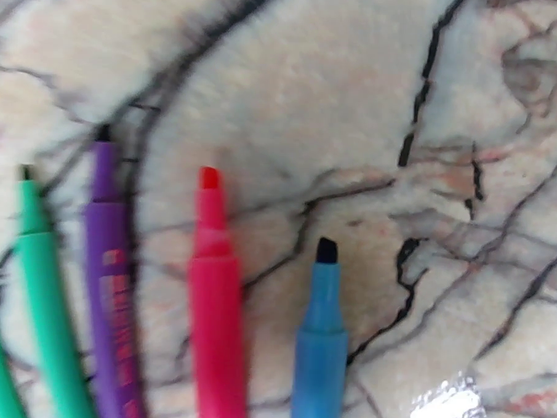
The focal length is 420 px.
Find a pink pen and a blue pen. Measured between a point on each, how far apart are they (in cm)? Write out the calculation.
Pink pen: pixel (215, 276), depth ≈ 11.3 cm
Blue pen: pixel (321, 340), depth ≈ 11.0 cm
Offset across the image ≈ 3.4 cm
Depth offset = 11.3 − 11.0 = 0.3 cm
Straight-line distance = √(offset across the image² + depth offset²) = √(3.4² + 0.3²) = 3.4 cm
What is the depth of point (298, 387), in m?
0.111
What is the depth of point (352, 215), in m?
0.121
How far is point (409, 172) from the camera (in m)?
0.119
